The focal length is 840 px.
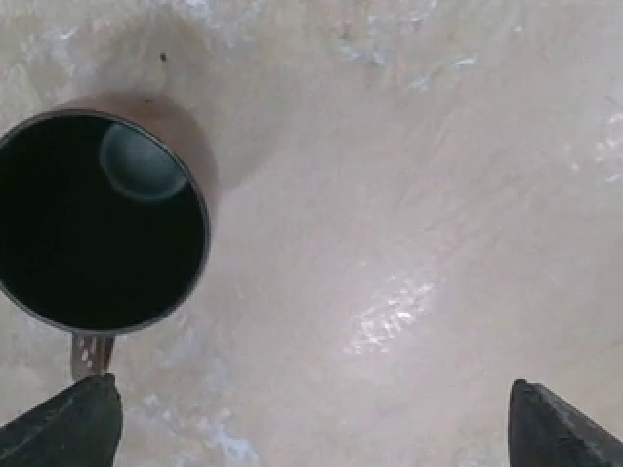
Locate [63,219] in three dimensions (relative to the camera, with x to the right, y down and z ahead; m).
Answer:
(-0.082, -0.004, 0.285)

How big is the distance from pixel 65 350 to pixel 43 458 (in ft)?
0.814

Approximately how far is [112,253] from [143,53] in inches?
2.91

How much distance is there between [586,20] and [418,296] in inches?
4.83

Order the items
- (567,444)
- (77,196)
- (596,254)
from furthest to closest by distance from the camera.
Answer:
(596,254) → (77,196) → (567,444)

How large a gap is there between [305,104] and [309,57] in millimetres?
17

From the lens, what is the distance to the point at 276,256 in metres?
0.334

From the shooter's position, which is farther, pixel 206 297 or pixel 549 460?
pixel 206 297

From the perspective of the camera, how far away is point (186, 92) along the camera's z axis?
0.312 metres

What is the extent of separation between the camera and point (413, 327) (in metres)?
0.343

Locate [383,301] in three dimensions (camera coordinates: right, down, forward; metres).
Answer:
(0.030, 0.028, 0.339)

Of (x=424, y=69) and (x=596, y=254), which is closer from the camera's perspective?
(x=424, y=69)

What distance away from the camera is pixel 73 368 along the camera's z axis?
1.124 feet

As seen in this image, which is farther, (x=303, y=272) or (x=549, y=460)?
(x=303, y=272)

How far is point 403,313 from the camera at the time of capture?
341 mm

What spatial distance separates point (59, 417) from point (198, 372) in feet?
0.769

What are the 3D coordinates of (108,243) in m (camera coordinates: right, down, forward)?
(-0.070, 0.004, 0.294)

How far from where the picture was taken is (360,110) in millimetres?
313

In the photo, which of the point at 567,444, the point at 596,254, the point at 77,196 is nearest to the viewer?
the point at 567,444

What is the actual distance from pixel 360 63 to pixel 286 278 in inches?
3.53

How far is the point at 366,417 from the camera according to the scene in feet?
1.175

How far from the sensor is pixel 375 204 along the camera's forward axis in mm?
325

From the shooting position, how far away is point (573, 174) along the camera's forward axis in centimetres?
31.9
